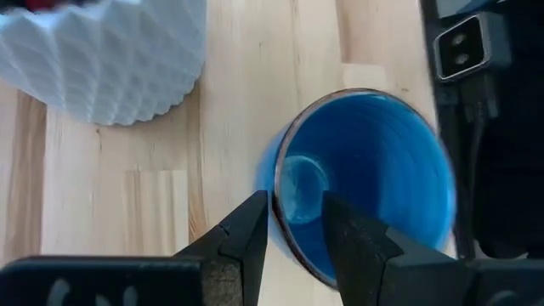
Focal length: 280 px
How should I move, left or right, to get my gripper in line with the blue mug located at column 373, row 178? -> Right
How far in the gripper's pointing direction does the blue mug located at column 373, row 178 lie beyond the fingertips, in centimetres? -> 5.5 centimetres
